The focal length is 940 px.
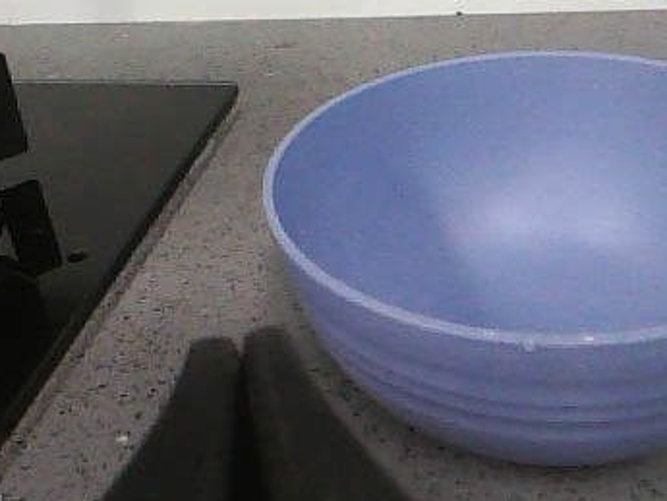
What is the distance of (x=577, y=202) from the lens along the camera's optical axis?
0.33 meters

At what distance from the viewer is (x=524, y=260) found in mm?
332

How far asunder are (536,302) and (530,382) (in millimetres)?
107

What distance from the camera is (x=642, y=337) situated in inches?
7.94

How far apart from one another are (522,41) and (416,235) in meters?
0.21

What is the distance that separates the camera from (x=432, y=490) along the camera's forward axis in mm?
269

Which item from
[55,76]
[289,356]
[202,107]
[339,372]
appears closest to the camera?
[289,356]

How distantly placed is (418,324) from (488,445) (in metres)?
0.05

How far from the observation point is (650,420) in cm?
22.3

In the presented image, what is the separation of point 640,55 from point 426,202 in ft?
0.62

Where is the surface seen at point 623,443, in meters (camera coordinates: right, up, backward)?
(0.066, -0.043, -0.231)

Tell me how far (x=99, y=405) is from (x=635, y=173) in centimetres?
18.7

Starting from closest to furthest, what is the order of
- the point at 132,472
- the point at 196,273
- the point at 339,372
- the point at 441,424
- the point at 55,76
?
the point at 132,472 < the point at 441,424 < the point at 339,372 < the point at 196,273 < the point at 55,76

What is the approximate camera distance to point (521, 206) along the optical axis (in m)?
0.34

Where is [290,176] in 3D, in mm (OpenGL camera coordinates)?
(-13, 22, -285)

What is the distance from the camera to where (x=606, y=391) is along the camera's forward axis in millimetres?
213

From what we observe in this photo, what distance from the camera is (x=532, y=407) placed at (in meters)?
0.22

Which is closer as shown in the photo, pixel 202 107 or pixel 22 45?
pixel 202 107

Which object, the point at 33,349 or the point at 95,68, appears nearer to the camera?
the point at 33,349

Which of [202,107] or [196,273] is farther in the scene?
[202,107]

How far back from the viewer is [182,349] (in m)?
0.33

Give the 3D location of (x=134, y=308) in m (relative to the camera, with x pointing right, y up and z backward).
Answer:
(-0.073, -0.021, -0.347)

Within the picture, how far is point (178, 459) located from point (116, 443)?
217mm
